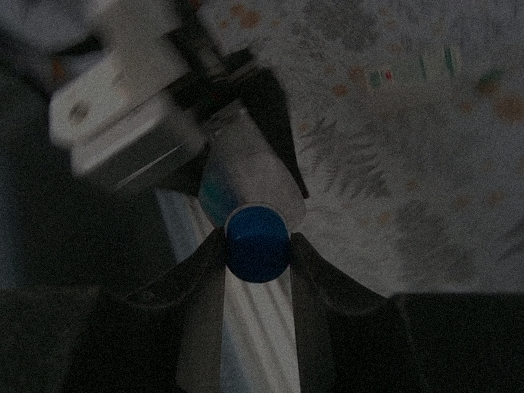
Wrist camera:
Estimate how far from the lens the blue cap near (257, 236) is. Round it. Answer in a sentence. The picture puts the blue cap near (257, 236) at a depth of 13 centimeters.
